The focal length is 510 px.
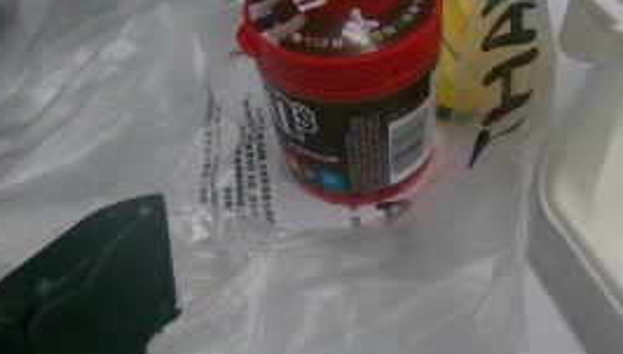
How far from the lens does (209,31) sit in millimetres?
228

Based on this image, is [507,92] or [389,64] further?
[507,92]

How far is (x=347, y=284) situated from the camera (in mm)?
138

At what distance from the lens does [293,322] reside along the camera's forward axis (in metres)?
0.142

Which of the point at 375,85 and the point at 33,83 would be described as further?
the point at 33,83

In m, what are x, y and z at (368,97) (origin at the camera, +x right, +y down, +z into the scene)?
(0.018, -0.024, 0.154)

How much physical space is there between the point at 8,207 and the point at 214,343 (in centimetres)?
7.0

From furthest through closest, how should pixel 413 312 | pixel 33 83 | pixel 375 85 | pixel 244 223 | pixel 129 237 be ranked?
pixel 33 83
pixel 244 223
pixel 375 85
pixel 413 312
pixel 129 237

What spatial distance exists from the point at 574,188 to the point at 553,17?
12.9 centimetres

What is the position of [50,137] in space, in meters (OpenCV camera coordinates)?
(-0.083, -0.013, 0.173)

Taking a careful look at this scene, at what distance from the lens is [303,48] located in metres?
0.148

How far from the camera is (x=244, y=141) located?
22.2cm

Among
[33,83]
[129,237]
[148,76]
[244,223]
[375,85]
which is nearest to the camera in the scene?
[129,237]

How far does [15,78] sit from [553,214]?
0.232 meters

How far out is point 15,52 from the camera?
0.293m

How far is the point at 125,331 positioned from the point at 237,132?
15.6cm

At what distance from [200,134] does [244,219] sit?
0.065 metres

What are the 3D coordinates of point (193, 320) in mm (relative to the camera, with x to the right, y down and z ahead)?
(-32, 40, 146)

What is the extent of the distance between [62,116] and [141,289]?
4.83 inches

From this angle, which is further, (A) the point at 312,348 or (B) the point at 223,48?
(B) the point at 223,48

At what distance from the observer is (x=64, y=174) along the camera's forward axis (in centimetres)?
16.6

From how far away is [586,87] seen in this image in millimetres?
141

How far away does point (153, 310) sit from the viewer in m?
0.082
